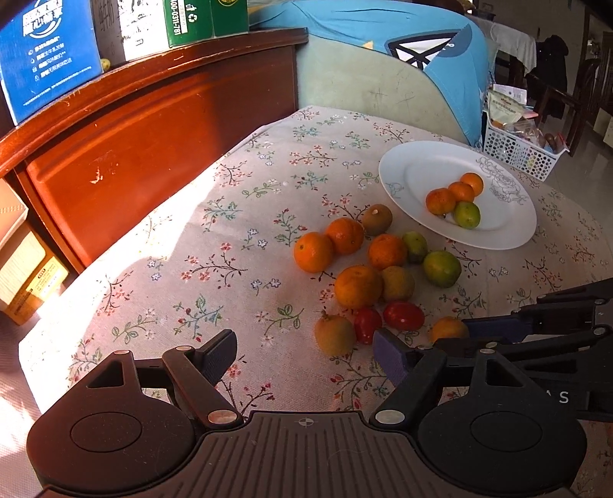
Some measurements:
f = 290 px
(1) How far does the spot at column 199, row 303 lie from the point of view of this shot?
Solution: 21.8 cm.
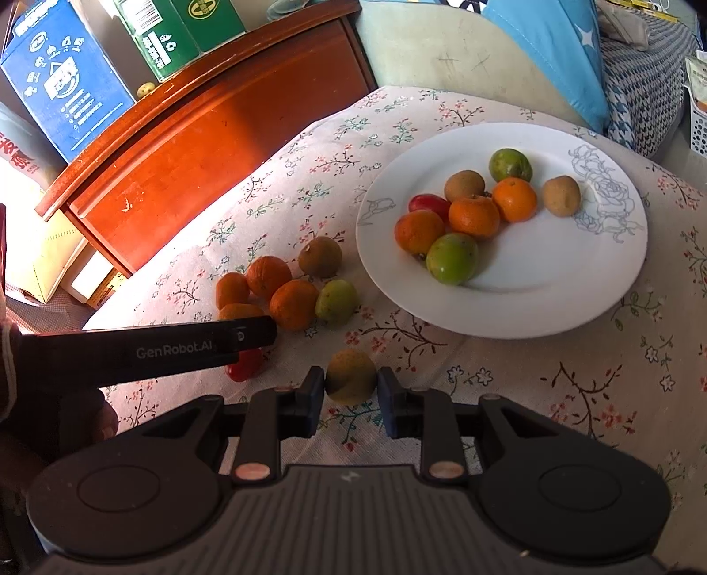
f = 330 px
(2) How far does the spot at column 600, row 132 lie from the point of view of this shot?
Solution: 22.3 cm.
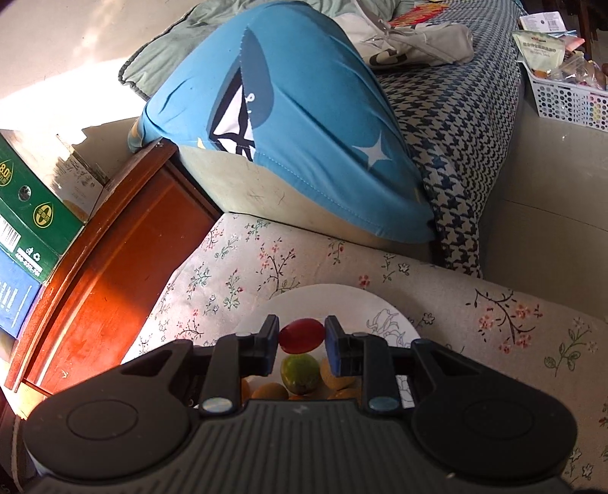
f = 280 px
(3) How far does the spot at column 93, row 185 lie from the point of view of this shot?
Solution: 47.3 cm.
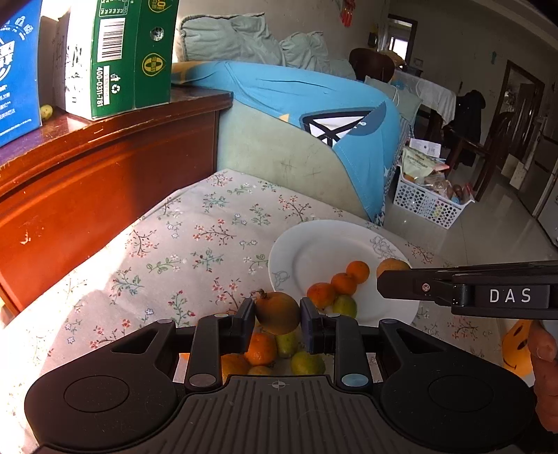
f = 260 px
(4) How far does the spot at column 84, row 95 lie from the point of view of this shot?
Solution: 20.7 cm.
